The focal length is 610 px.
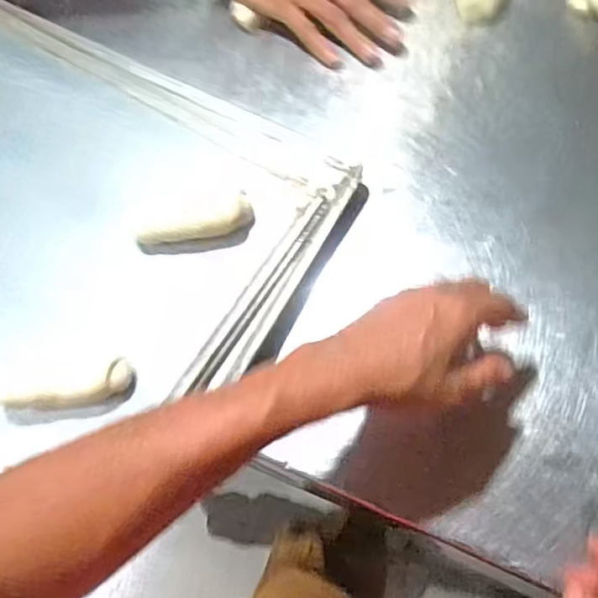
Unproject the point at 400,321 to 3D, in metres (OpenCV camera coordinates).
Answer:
(0.062, 0.014, 0.366)

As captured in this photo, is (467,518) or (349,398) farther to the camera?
(467,518)

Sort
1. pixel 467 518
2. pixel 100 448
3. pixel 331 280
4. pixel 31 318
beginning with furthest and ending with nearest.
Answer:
1. pixel 31 318
2. pixel 331 280
3. pixel 467 518
4. pixel 100 448

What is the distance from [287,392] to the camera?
1.098ft

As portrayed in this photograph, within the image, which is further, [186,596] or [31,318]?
[186,596]

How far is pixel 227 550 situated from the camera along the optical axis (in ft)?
3.98

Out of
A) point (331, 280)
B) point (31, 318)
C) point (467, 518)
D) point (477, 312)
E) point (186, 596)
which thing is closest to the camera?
point (477, 312)

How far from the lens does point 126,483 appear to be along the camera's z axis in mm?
308

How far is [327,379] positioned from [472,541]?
0.656ft

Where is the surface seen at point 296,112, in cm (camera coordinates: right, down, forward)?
(-0.2, -17.3, 57.5)

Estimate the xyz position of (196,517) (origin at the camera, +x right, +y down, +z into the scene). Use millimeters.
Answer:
(-207, 444, 1236)

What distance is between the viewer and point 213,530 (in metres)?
1.22

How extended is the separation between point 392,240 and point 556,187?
0.489 ft

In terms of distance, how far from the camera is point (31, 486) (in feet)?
0.97

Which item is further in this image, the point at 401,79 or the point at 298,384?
the point at 401,79

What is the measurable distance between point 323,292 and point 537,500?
0.24 meters

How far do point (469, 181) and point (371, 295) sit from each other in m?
0.13

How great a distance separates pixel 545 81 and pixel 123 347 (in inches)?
18.94

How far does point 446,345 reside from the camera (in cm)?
36.1

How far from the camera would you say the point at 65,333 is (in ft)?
1.96

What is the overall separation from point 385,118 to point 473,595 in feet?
3.07

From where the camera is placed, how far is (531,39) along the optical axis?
1.872 feet

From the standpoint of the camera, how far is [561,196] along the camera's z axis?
51.0 centimetres
